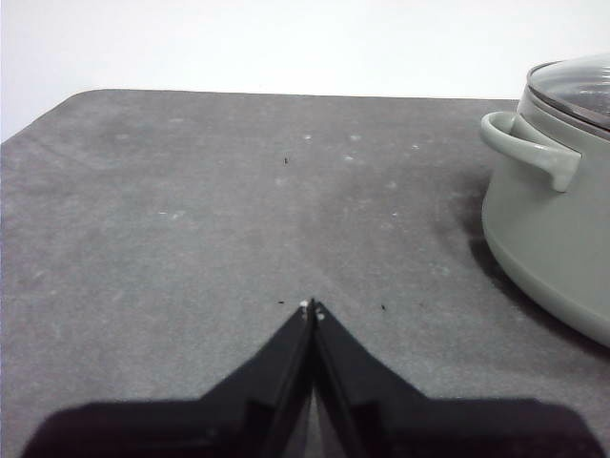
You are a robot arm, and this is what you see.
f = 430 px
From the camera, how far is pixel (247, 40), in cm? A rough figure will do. It's about 69 centimetres away.
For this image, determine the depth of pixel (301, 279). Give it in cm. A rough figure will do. I'd estimate 33 centimetres.
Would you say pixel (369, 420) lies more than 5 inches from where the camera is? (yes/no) no
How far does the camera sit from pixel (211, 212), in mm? I'd estimate 410 millimetres.
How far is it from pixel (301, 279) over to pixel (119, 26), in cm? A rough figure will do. roughly 57 centimetres
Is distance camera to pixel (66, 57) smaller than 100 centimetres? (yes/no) yes
